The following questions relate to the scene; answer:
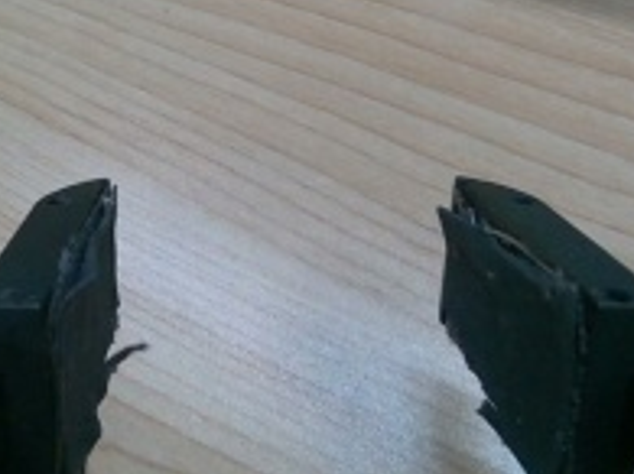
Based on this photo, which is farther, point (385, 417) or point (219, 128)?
point (219, 128)

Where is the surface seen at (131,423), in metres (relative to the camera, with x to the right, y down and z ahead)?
(-0.036, 0.036, 0.136)

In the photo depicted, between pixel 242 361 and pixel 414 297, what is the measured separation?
1.44 inches

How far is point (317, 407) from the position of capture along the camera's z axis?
5.33 inches

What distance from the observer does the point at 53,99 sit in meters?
0.183

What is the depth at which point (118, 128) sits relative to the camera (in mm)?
175

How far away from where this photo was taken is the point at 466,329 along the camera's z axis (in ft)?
0.331

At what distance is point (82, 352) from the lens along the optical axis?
0.079m

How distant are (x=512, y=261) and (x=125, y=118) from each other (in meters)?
0.120

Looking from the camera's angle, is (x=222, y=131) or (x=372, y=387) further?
(x=222, y=131)

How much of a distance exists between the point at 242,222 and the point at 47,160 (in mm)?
56

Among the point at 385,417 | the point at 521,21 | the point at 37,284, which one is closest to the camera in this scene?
the point at 37,284

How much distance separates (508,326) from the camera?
89mm

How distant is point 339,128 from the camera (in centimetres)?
16.9

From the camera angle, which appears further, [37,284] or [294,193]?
[294,193]

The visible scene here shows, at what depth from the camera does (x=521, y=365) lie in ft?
0.287

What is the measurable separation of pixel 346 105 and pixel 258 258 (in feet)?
0.151

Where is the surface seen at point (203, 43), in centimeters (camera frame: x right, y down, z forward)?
(-3.1, -5.3, 18.8)

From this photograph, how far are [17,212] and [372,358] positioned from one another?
91mm

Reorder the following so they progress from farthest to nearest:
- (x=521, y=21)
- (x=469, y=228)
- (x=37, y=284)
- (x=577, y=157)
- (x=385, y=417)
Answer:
(x=521, y=21) > (x=577, y=157) > (x=385, y=417) > (x=469, y=228) > (x=37, y=284)

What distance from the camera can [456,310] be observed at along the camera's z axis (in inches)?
4.07

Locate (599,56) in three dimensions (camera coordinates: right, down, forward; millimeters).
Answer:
(65, -43, 173)
